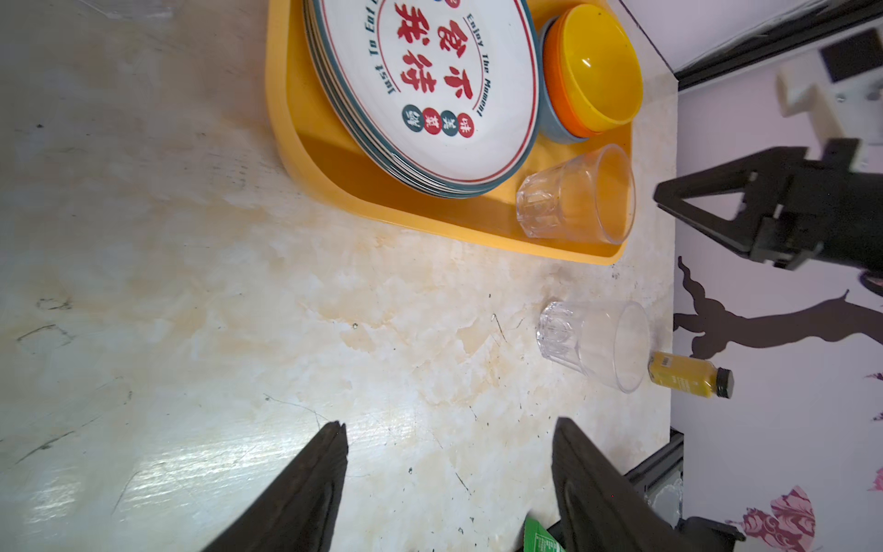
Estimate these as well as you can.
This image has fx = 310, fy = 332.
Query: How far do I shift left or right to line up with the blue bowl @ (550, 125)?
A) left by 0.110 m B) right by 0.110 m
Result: B
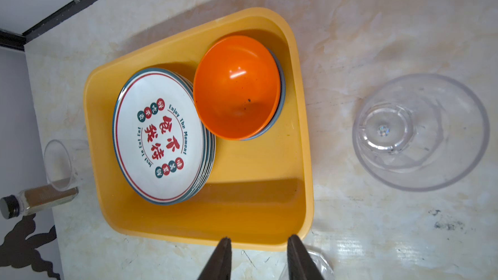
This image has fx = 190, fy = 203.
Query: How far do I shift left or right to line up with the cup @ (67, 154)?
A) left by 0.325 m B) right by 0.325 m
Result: A
